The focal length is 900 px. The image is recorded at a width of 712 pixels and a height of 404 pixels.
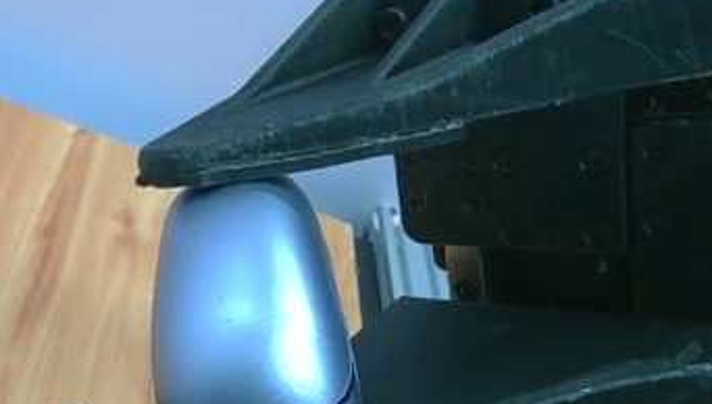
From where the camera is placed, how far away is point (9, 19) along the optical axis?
744mm

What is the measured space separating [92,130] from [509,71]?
2.202ft

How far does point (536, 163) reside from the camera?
7.49 inches

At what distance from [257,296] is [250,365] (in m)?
0.010

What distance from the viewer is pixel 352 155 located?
0.141 meters

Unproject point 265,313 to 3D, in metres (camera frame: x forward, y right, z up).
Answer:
(0.120, -0.012, -0.015)

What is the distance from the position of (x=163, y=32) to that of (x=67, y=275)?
24.9 cm

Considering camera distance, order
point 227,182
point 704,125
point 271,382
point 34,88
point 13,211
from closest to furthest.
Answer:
point 271,382 < point 227,182 < point 704,125 < point 13,211 < point 34,88

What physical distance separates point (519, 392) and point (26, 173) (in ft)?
1.932

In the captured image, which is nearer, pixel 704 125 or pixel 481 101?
pixel 481 101

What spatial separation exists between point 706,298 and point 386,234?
26.77 inches

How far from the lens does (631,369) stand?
0.167m

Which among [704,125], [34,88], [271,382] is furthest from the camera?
[34,88]

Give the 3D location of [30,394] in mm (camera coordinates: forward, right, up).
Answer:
(519, -199, -116)

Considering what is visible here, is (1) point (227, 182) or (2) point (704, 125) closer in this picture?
(1) point (227, 182)

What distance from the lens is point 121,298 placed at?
24.45 inches

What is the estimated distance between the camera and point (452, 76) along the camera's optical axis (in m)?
0.142

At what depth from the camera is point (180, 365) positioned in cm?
11.9

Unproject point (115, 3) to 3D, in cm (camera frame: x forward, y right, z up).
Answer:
(74.5, -19.9, 16.2)

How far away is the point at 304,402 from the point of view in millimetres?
117

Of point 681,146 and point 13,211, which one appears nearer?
point 681,146

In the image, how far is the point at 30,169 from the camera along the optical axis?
0.682 metres

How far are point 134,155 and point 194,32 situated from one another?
0.114m
